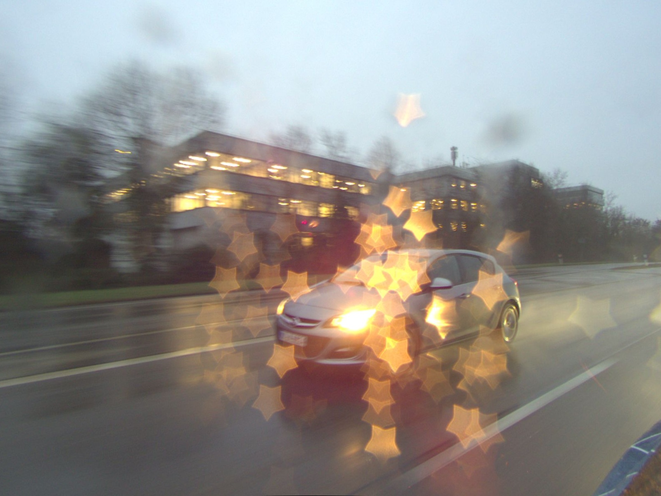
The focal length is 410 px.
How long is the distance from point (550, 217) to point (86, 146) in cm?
4708

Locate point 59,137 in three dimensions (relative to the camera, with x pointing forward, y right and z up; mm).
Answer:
(15210, -10325, 4068)

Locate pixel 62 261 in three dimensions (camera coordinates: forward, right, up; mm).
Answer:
(16436, -10996, -542)

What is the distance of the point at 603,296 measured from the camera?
1276 centimetres

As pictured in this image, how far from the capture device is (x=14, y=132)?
18.0 m

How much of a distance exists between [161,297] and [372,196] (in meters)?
18.0

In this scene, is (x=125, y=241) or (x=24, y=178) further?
(x=125, y=241)

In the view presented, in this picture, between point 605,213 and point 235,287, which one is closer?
point 235,287

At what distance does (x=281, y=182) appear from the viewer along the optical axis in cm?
2397

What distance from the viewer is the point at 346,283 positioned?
568cm

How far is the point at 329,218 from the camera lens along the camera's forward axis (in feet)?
95.3

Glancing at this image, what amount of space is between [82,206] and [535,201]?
45.0 metres

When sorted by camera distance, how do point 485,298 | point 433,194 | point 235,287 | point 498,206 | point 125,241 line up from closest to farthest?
1. point 485,298
2. point 235,287
3. point 125,241
4. point 433,194
5. point 498,206

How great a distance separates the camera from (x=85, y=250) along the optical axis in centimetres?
1892

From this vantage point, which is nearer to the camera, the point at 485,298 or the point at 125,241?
the point at 485,298

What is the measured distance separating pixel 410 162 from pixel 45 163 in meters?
26.3

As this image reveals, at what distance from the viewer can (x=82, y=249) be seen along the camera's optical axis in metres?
17.2

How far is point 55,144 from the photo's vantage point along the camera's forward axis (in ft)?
51.1

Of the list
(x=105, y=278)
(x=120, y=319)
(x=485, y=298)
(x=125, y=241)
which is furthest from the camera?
(x=125, y=241)

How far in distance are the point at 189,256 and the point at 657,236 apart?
45095 millimetres

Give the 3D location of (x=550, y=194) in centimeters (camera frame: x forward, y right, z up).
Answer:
(4758, 2500, 580)

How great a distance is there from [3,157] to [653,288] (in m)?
25.1

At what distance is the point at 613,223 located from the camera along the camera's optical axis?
247 feet
